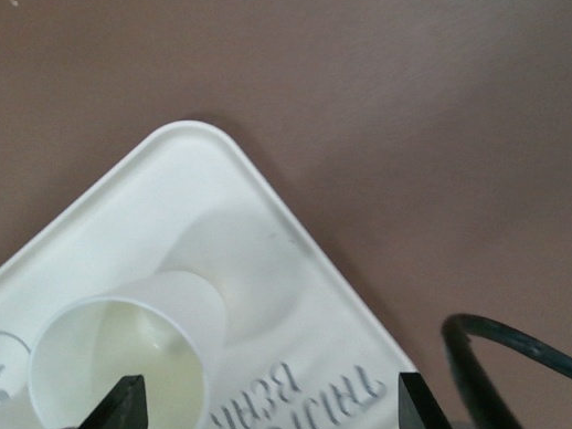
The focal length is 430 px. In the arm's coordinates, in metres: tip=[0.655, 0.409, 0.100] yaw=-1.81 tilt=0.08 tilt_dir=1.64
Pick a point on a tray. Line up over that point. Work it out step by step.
Tray: at (305, 390)
Spot straight below the gripper: (290, 305)
Gap right in the image ~ 0.008 m
Gap up in the image ~ -0.054 m
Image right, in the arm's axes = (cos(yaw), sin(yaw)) = (cos(-1.81), sin(-1.81)) = (-0.237, -0.972)
Image up, in the arm's axes = (-sin(yaw), cos(yaw)) = (0.972, -0.237)
Move = gap right * image right + gap up * image up = 0.008 * (-0.237, -0.972) + (-0.054) * (0.972, -0.237) = (-0.054, 0.005) m
New position = tip + move = (0.655, 0.409) + (-0.054, 0.005) = (0.601, 0.414) m
Length of the move = sqrt((-0.054)**2 + 0.005**2) = 0.054 m
Already lined up (within 0.02 m)? 0.054 >= 0.02, so no
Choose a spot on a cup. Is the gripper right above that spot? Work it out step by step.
Cup: at (158, 327)
Spot straight below the gripper: (290, 305)
Gap right in the image ~ -0.076 m
Gap up in the image ~ -0.011 m
Image right, in the arm's axes = (cos(yaw), sin(yaw)) = (cos(-1.81), sin(-1.81)) = (-0.237, -0.972)
Image up, in the arm's axes = (-sin(yaw), cos(yaw)) = (0.972, -0.237)
Move = gap right * image right + gap up * image up = -0.076 * (-0.237, -0.972) + (-0.011) * (0.972, -0.237) = (0.007, 0.076) m
New position = tip + move = (0.655, 0.409) + (0.007, 0.076) = (0.662, 0.485) m
Length of the move = sqrt(0.007**2 + 0.076**2) = 0.076 m
Lined up (within 0.02 m)? 0.076 >= 0.02, so no
